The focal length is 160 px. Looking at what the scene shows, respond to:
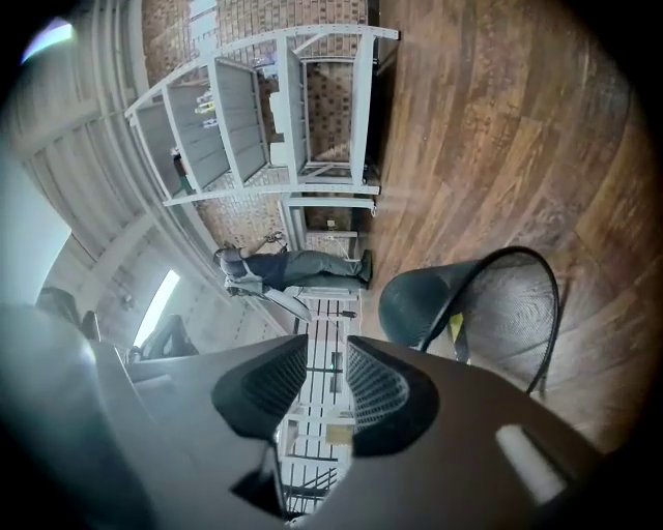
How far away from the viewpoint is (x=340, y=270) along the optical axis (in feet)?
3.905

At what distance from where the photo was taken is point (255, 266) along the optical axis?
1185 millimetres

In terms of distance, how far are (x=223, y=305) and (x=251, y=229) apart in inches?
78.66

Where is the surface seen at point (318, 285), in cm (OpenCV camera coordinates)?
(-10.6, 20.4, 129.1)

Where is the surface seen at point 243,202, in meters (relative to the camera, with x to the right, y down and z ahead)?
(-1.019, -0.683, 1.633)

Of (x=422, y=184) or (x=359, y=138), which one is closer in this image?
(x=422, y=184)

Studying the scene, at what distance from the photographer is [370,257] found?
1143 mm

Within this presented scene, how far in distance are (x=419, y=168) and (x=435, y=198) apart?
158 millimetres

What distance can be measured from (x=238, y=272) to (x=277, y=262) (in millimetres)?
335

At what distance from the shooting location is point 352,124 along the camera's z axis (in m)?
0.909

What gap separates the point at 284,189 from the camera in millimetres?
963

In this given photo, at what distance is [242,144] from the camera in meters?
0.868

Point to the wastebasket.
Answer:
(431,300)

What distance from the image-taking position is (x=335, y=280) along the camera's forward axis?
49.49 inches

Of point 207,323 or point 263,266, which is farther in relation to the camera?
point 207,323

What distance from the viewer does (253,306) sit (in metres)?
3.478

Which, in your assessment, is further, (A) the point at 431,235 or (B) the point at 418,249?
(B) the point at 418,249

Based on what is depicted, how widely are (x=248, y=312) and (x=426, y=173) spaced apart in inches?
177.01
